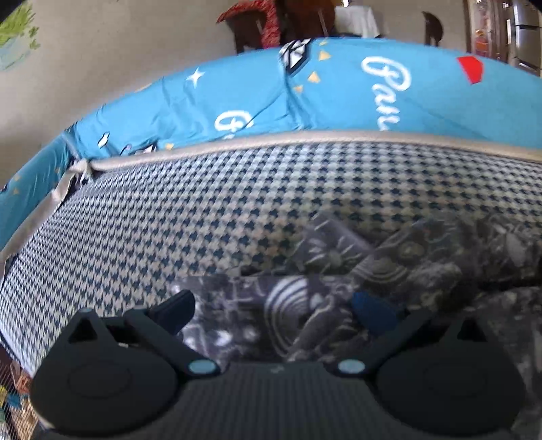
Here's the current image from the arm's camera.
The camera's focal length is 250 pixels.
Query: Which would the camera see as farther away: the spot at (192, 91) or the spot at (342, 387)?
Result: spot at (192, 91)
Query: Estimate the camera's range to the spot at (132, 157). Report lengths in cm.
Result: 51.8
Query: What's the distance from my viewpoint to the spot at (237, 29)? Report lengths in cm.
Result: 128.1
